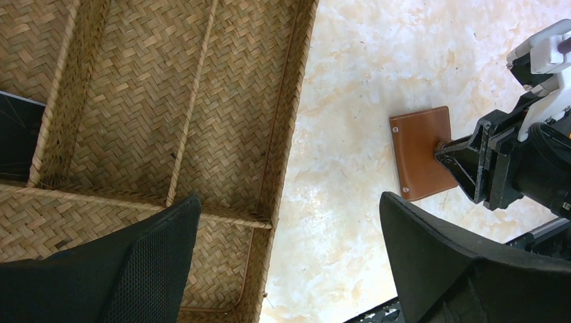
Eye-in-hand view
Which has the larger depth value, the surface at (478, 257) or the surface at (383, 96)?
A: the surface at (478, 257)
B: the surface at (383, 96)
B
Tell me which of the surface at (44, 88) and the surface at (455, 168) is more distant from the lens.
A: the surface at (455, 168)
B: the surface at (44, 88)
A
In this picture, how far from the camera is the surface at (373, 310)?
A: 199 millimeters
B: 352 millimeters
B
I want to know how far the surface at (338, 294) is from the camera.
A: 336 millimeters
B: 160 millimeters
A
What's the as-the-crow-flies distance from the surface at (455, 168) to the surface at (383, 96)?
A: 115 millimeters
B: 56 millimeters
A
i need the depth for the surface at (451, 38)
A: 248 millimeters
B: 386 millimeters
B
